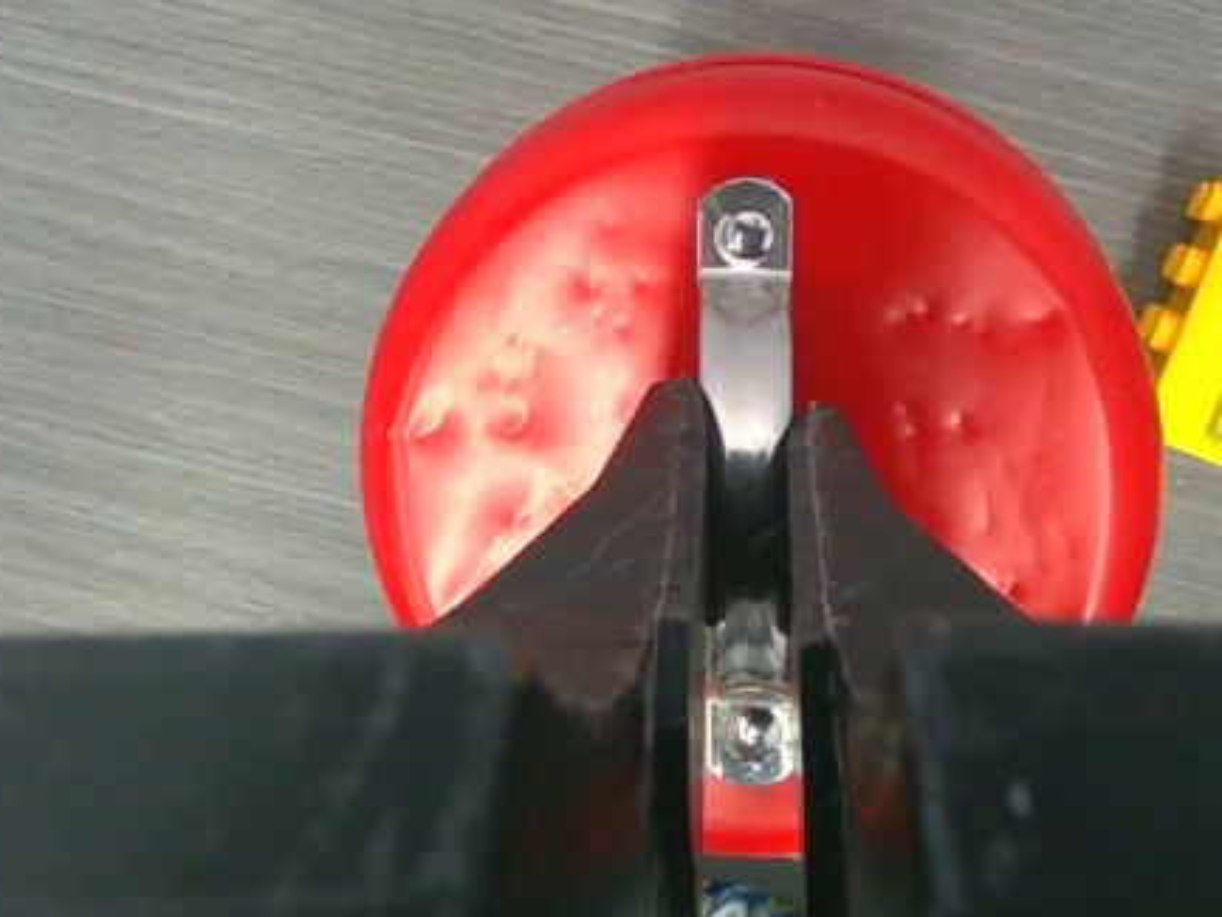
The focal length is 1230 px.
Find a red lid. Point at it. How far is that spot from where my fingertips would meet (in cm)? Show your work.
Where the fingertips would meet: pixel (753, 428), depth: about 14.9 cm
Red lid: pixel (963, 320), depth: about 15.2 cm
Ahead = object depth - fingertip depth = 15.2 - 14.9 = 0.3 cm
Right of the fingertips: about 2.6 cm
Down from the fingertips: about -1.3 cm
Total distance = sqrt(ahead^2 + right^2 + down^2) = sqrt(0.3^2 + 2.6^2 + (-1.3)^2) = 2.9 cm
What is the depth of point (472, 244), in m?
0.153
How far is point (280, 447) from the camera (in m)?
0.323
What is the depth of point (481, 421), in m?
0.155
